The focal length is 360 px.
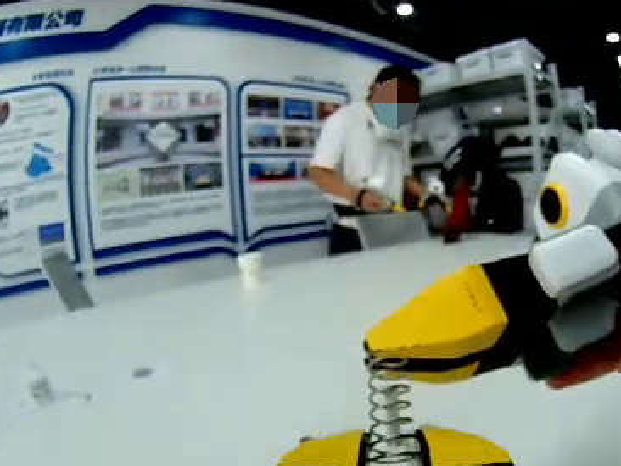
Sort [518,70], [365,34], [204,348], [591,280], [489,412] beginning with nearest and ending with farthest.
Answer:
[591,280] → [489,412] → [204,348] → [518,70] → [365,34]

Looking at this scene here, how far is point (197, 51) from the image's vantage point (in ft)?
7.024

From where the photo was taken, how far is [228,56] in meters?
2.269

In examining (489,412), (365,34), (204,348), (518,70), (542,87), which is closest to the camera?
(489,412)

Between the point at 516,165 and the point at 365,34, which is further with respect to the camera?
the point at 365,34

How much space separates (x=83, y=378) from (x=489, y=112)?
373.5 centimetres

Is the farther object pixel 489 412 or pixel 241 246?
pixel 241 246

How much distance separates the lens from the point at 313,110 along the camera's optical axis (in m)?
2.678

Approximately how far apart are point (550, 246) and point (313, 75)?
9.320ft

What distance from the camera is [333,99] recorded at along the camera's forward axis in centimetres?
277.6

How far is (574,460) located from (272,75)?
2698 millimetres

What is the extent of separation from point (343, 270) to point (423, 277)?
0.291m

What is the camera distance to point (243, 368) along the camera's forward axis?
46.8 centimetres

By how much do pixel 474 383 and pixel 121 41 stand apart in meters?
2.502

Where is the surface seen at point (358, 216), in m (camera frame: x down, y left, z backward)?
(-0.075, -0.212, -1.580)

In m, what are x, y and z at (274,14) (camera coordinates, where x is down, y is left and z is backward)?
(-1.684, 0.360, -2.419)

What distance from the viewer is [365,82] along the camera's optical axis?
2.956 m

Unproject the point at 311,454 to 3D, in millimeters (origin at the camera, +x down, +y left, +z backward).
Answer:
(58, 2, -82)

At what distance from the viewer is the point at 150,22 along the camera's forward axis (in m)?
1.928

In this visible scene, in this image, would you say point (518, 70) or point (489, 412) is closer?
point (489, 412)

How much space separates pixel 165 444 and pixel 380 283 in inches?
26.74

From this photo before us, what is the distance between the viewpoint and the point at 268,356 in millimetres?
501

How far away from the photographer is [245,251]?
2.434m
